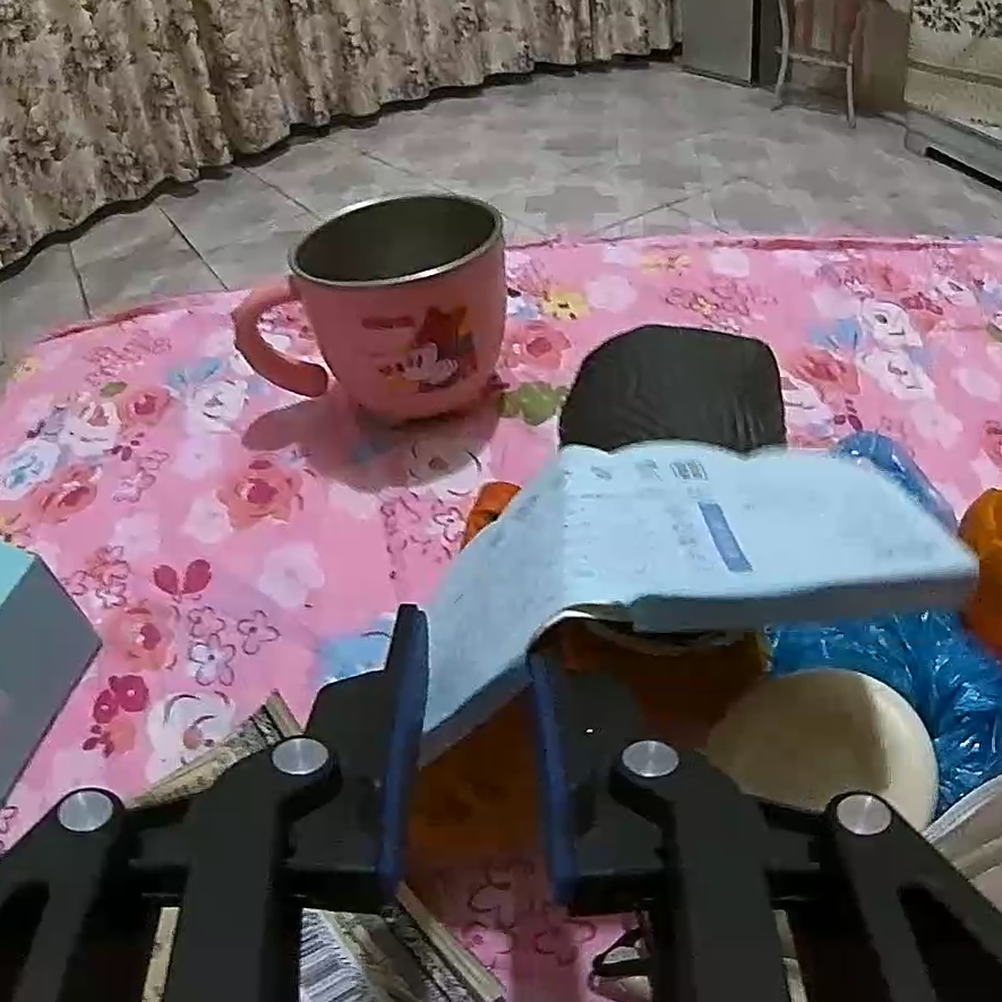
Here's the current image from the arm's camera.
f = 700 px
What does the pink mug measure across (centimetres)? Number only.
10.4

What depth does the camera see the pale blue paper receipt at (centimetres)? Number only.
11.0

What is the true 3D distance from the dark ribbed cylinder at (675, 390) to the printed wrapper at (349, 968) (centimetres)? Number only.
16.2

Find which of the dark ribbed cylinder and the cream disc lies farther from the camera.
dark ribbed cylinder

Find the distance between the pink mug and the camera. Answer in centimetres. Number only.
23.0

